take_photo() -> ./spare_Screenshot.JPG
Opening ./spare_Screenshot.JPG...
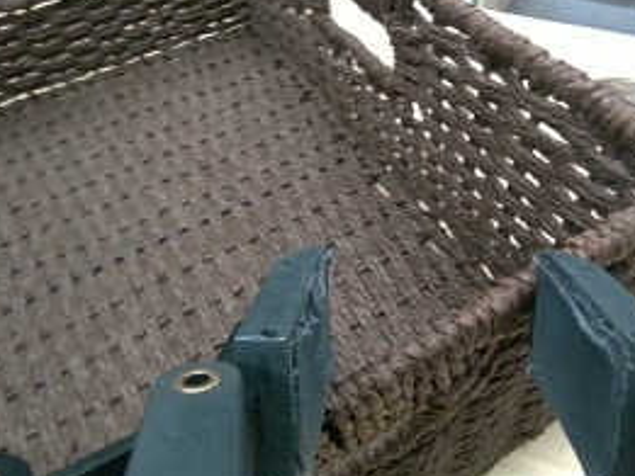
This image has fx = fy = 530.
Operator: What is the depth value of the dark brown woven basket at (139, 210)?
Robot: 12.3 inches
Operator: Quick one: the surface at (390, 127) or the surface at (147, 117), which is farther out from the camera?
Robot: the surface at (147, 117)
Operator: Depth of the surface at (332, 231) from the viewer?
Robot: 11.0 inches
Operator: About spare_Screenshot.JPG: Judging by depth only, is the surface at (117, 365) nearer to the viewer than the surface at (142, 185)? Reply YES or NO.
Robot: YES
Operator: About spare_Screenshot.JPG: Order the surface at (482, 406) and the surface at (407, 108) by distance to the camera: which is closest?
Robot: the surface at (482, 406)
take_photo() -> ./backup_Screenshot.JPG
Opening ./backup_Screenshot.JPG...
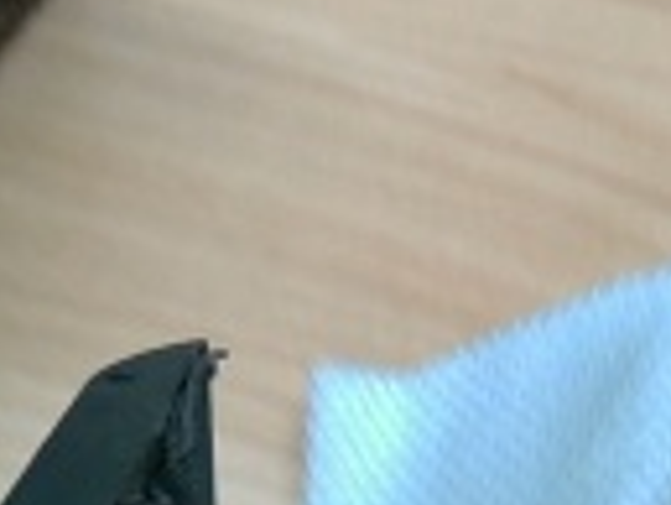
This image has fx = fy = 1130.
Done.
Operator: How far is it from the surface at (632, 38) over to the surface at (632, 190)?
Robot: 2.1 inches
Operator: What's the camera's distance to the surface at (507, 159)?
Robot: 9.7 inches
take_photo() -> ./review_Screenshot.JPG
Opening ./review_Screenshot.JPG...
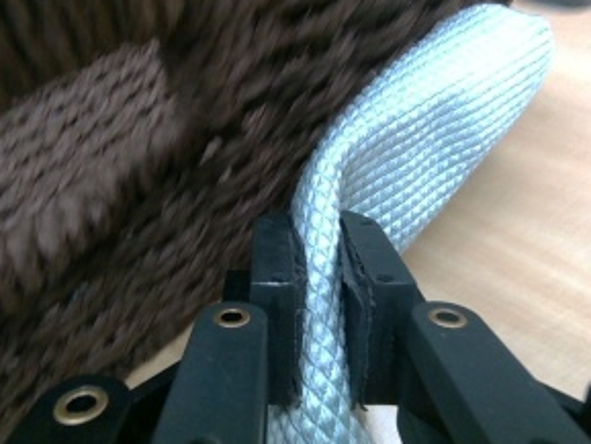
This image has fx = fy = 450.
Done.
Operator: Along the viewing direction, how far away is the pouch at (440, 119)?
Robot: 4.8 inches
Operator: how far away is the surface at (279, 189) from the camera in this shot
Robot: 4.7 inches
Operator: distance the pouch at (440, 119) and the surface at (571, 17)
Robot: 6.0 inches
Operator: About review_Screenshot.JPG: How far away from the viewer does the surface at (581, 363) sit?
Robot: 5.0 inches
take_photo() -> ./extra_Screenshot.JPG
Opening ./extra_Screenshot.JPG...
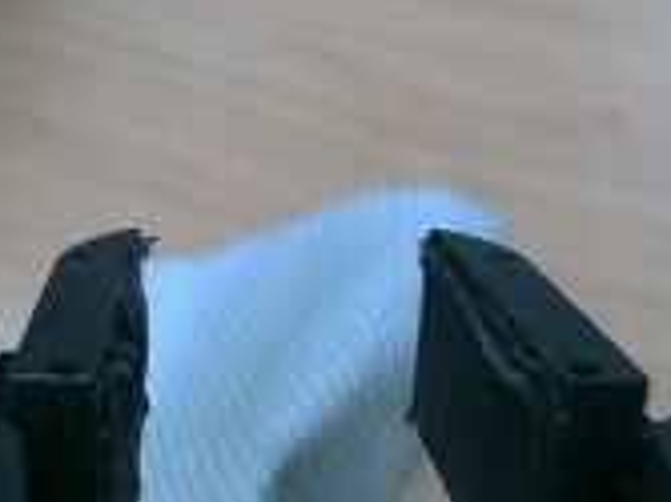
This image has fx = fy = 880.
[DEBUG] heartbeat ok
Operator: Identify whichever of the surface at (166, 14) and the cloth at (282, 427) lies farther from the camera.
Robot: the surface at (166, 14)
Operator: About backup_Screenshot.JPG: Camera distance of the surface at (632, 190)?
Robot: 9.5 inches
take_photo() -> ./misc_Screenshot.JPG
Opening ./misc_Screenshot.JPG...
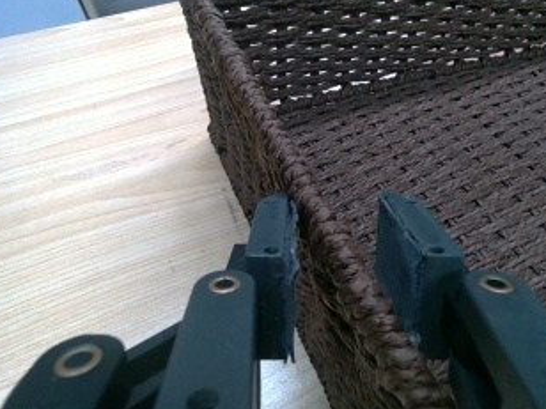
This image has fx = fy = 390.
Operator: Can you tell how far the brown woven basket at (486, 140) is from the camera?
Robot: 9.7 inches
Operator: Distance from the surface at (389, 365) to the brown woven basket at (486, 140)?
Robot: 8.9 inches
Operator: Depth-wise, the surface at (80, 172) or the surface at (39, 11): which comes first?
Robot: the surface at (80, 172)
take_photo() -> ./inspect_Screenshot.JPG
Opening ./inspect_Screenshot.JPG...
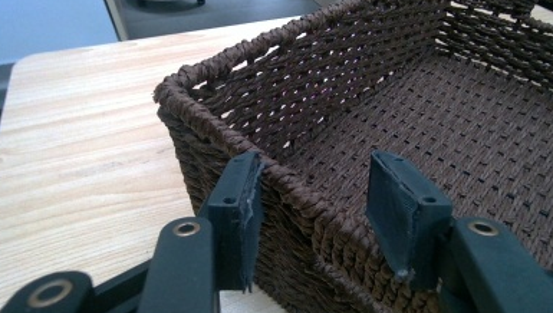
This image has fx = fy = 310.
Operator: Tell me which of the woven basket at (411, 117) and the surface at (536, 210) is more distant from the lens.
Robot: the woven basket at (411, 117)
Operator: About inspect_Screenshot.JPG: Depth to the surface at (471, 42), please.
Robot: 14.1 inches
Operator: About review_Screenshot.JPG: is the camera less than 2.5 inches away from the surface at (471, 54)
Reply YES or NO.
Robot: NO
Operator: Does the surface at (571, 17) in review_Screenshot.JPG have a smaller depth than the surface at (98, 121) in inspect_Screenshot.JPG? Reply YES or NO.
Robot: YES
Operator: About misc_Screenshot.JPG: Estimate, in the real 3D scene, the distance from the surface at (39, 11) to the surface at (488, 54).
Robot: 55.6 inches
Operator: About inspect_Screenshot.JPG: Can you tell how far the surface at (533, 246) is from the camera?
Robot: 8.4 inches
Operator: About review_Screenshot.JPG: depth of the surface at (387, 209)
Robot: 4.9 inches
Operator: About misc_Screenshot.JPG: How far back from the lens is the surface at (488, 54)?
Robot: 11.3 inches
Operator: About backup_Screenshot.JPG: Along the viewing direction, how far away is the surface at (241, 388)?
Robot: 8.1 inches
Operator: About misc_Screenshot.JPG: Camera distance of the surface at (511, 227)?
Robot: 8.1 inches
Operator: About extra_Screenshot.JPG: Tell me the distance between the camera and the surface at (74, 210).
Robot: 8.4 inches
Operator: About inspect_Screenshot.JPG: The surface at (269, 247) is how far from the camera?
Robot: 6.3 inches
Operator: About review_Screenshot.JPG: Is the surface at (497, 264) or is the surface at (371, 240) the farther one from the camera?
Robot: the surface at (497, 264)
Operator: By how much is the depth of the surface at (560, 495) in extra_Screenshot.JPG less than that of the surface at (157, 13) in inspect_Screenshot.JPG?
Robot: 64.7 inches
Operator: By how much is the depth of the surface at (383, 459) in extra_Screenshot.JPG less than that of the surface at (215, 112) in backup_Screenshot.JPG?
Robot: 3.6 inches
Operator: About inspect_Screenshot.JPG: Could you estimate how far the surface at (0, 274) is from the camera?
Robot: 7.9 inches
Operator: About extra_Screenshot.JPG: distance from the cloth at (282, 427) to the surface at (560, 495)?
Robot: 3.1 inches
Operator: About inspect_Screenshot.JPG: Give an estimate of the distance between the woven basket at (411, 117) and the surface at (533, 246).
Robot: 5.7 inches
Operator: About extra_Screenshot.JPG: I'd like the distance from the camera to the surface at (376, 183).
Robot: 9.2 inches
